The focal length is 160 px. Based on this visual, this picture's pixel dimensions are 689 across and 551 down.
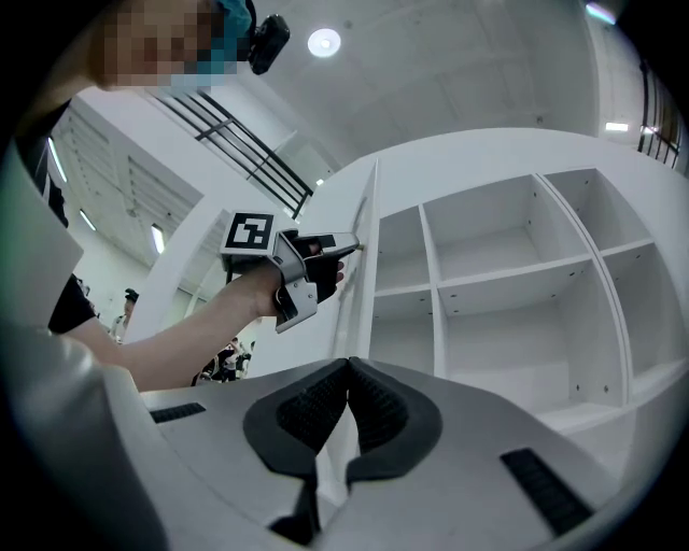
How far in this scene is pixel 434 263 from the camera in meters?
0.389

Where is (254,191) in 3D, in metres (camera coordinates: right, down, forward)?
(-0.970, -0.875, 1.463)

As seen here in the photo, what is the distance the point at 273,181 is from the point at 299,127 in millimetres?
1880

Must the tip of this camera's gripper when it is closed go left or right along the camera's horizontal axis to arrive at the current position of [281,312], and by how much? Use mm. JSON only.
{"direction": "left", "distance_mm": 74}

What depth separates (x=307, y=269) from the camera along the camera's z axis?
222mm

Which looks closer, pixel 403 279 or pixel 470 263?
pixel 470 263

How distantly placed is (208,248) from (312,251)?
2519 mm

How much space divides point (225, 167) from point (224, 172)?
72mm

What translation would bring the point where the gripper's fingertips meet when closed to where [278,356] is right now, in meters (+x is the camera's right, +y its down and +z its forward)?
(-0.448, 0.492, 0.854)

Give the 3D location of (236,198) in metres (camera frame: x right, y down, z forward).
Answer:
(-1.066, -0.730, 1.304)

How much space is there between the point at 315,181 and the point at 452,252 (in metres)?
4.469

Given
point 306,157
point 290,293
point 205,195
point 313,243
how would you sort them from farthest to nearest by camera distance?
point 306,157 > point 205,195 > point 313,243 > point 290,293

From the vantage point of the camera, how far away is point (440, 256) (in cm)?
60.4

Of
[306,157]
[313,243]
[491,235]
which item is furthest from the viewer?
[306,157]

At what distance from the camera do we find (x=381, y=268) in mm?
756

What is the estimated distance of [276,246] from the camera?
17.6 cm

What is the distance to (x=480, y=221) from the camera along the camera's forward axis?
1.571ft

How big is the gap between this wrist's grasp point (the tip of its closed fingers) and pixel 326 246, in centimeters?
14.3

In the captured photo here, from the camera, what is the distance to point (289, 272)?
0.583 ft

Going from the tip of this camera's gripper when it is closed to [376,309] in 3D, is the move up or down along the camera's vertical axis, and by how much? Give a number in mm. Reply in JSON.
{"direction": "down", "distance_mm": 60}

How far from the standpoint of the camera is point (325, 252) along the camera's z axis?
213 millimetres

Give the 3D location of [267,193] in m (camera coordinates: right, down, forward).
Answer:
(-1.054, -1.076, 1.898)

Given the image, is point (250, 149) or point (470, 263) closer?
point (470, 263)

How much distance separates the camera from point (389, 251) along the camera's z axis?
726 millimetres

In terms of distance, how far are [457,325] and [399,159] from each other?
1.449m

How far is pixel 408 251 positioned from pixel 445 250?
0.159m

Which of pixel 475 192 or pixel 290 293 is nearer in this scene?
pixel 290 293
